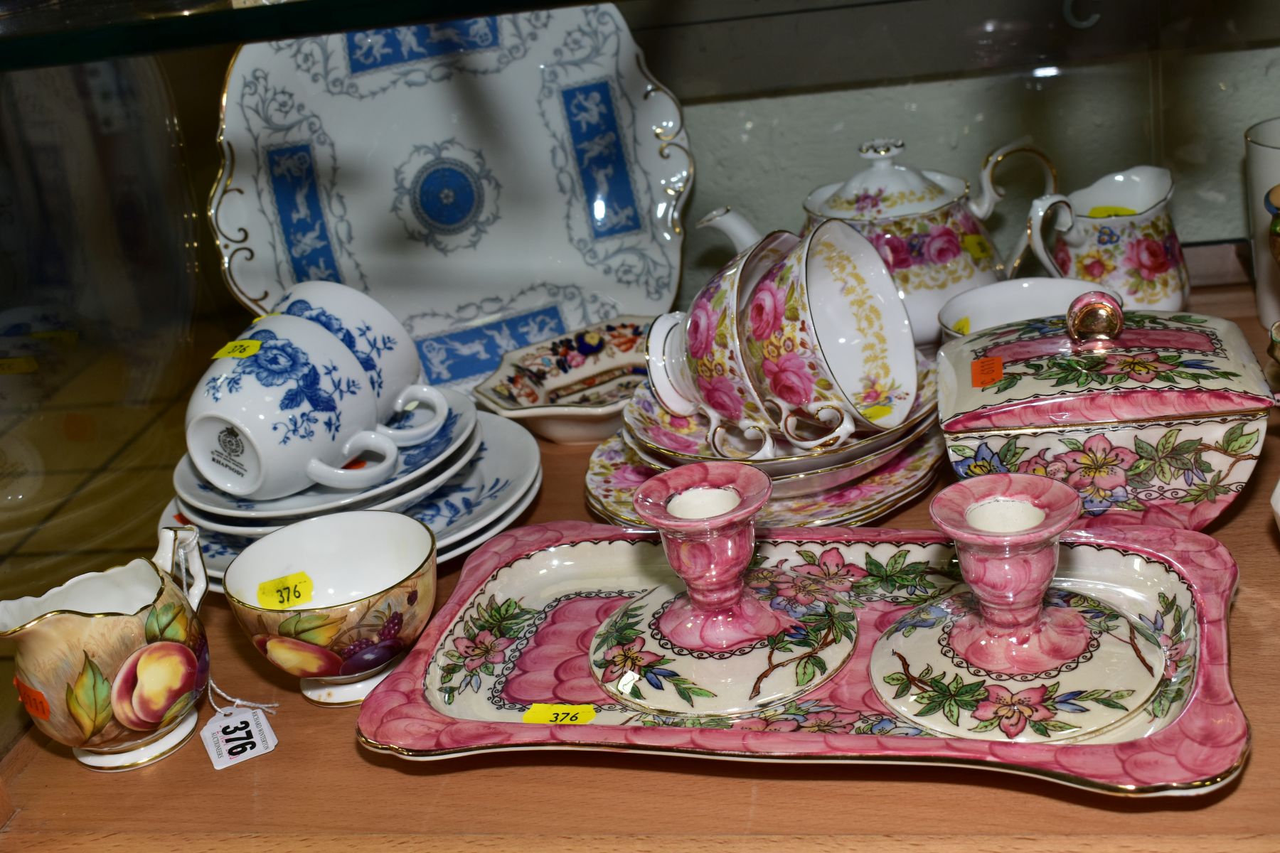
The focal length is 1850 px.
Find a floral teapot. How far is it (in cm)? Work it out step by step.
Pixel: (913, 225)
Endpoints: (703, 220), (1025, 238)
Size in pixels = √((1025 − 703)² + (238 − 220)²) = 323 px
Real size ≈ 15.4 cm
Distance from the camera = focal length × real size / size in pixels = 1850 × 15.4 / 323 = 88.2 cm
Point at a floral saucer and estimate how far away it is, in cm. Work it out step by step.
Pixel: (776, 513)
Endpoints: (587, 487), (927, 487)
Size in pixels = 927 − 587 = 340 px
Real size ≈ 14.8 cm
Distance from the camera = focal length × real size / size in pixels = 1850 × 14.8 / 340 = 80.5 cm
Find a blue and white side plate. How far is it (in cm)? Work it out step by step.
Pixel: (339, 497)
Endpoints: (188, 505), (470, 436)
Size in pixels = √((470 − 188)² + (505 − 436)²) = 290 px
Real size ≈ 12.8 cm
Distance from the camera = focal length × real size / size in pixels = 1850 × 12.8 / 290 = 81.7 cm
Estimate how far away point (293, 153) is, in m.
0.961
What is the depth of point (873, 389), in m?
0.802
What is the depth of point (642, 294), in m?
0.971
